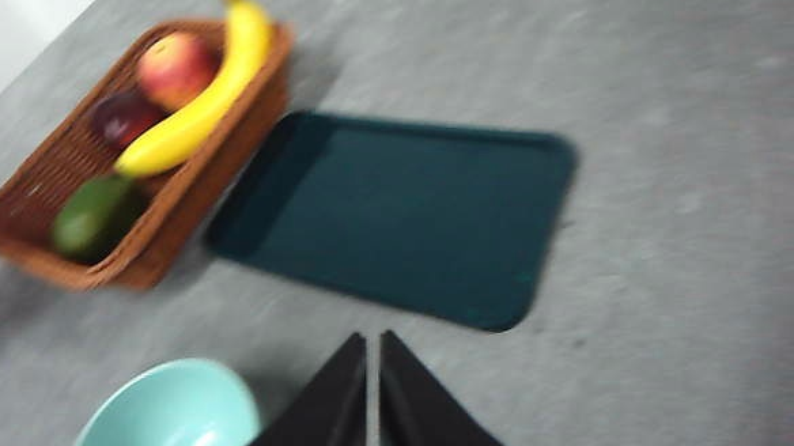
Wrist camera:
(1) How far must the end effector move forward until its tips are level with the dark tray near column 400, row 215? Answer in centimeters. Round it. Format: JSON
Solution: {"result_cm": 31}
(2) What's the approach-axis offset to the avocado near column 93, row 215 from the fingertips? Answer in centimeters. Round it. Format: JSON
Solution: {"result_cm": 34}
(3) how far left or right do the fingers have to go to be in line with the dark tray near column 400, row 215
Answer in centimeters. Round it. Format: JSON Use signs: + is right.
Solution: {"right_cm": 2}
